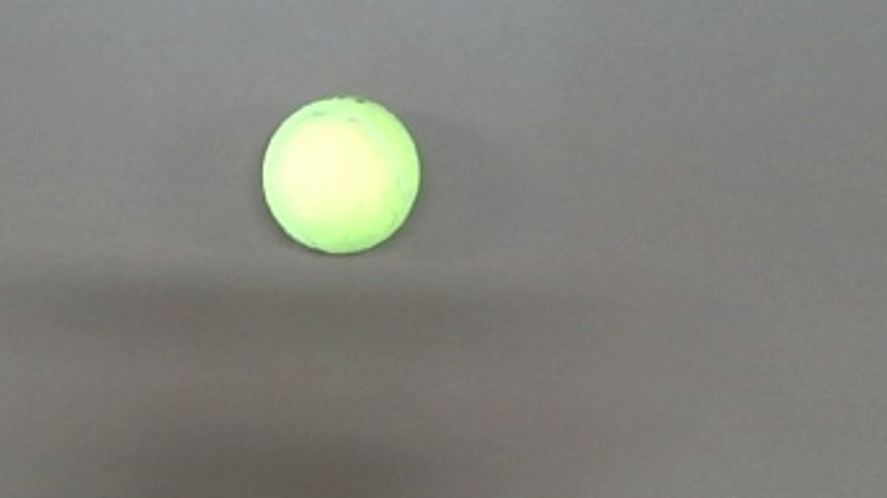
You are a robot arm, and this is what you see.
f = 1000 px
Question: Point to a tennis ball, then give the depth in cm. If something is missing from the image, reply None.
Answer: 341,176, 40.2 cm

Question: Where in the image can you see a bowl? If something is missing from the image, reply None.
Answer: None

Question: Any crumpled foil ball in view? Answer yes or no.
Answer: no

